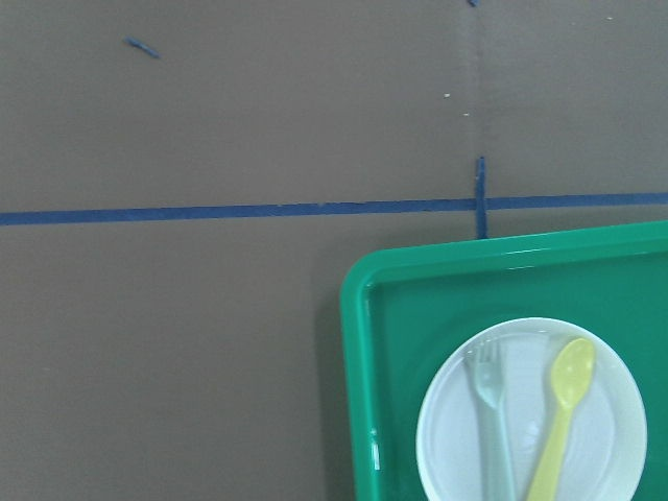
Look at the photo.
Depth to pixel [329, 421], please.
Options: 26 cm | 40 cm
40 cm
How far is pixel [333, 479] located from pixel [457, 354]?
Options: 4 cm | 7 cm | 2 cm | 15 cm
15 cm
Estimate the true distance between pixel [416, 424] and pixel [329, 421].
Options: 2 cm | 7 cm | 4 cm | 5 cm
7 cm
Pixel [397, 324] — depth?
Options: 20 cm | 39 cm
39 cm
